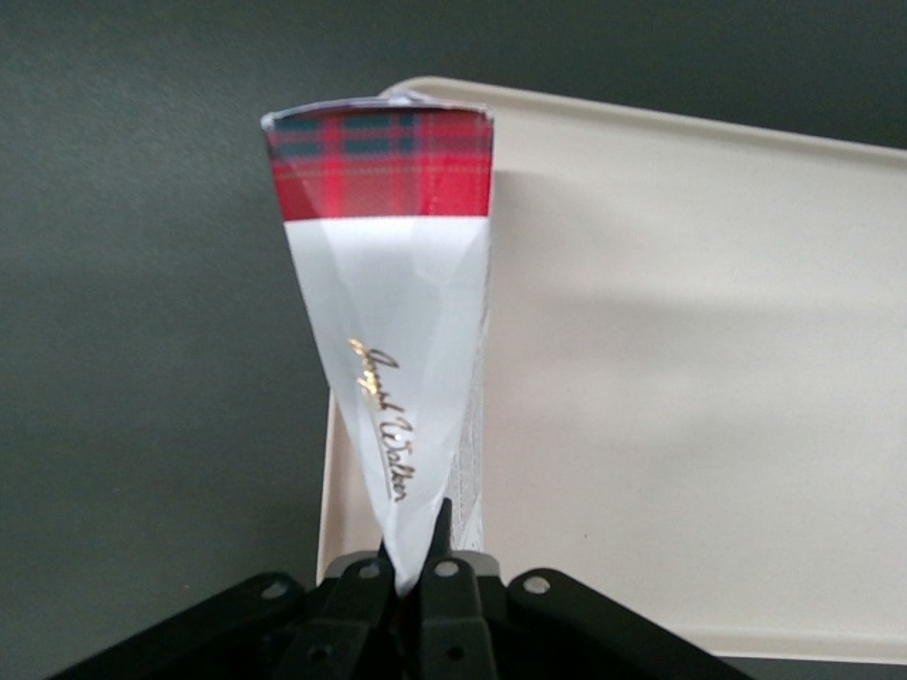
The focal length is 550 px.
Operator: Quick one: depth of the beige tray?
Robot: 27.3cm
